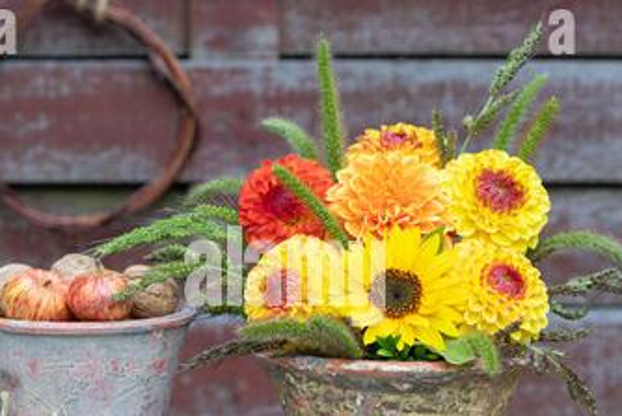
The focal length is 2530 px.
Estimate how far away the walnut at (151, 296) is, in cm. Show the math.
Edge pixels: (131, 299), (180, 299)
Real size ~ 3.4 cm
Apparent size = 180 - 131 = 49 px
Depth = focal length * real size / apparent size = 2530 * 3.4 / 49 = 175.6 cm
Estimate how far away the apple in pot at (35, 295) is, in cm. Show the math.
Edge pixels: (0, 293), (67, 293)
Real size ~ 4.6 cm
Apparent size = 67 - 0 = 67 px
Depth = focal length * real size / apparent size = 2530 * 4.6 / 67 = 173.7 cm
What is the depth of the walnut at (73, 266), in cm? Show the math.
Edge pixels: (50, 269), (103, 266)
Real size ~ 3.7 cm
Apparent size = sqrt((103 - 50)**2 + (269 - 266)**2) = 53 px
Depth = focal length * real size / apparent size = 2530 * 3.7 / 53 = 176.6 cm
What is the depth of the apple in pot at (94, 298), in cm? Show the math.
Edge pixels: (66, 301), (130, 301)
Real size ~ 4.4 cm
Apparent size = 130 - 66 = 64 px
Depth = focal length * real size / apparent size = 2530 * 4.4 / 64 = 173.9 cm
